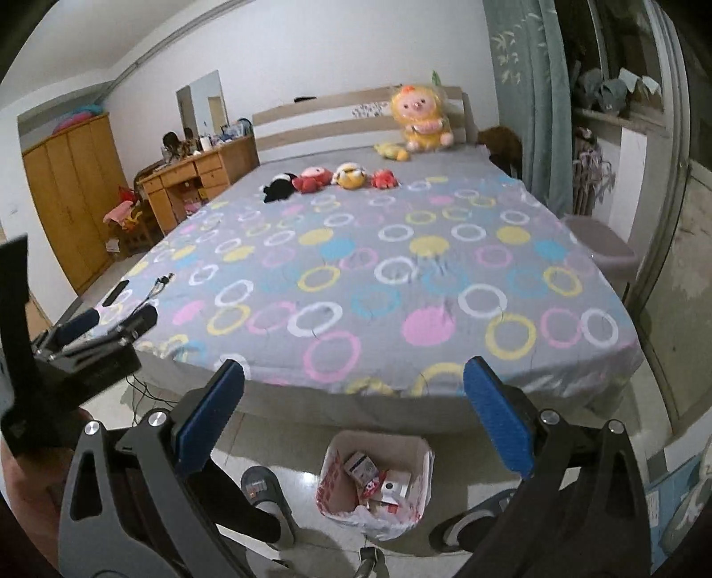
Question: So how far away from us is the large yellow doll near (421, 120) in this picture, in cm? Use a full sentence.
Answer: Measured from the camera, the large yellow doll near (421, 120) is 156.2 cm away.

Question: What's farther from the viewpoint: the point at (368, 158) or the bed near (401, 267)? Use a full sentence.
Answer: Looking at the point at (368, 158) and the bed near (401, 267), the one further back is the point at (368, 158).

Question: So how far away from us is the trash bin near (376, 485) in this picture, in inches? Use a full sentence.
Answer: In camera coordinates, the trash bin near (376, 485) has a depth of 22.8 in.

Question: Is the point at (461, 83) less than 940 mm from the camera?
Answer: nope

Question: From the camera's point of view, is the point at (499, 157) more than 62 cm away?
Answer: yep

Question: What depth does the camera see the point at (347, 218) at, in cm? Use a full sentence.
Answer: In camera coordinates, the point at (347, 218) has a depth of 94.0 cm.

